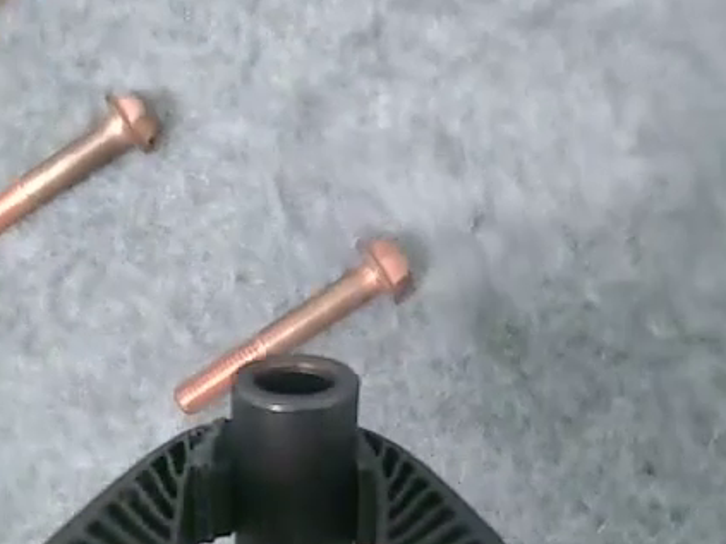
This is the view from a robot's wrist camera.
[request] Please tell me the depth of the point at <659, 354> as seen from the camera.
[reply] approximately 21.3 cm
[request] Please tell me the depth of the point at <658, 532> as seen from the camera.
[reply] approximately 19.9 cm
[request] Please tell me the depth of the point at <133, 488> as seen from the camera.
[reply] approximately 10.3 cm
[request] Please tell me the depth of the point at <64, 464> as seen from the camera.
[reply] approximately 21.9 cm
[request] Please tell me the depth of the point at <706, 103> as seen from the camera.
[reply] approximately 23.2 cm
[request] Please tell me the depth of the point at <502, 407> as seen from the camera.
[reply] approximately 21.2 cm
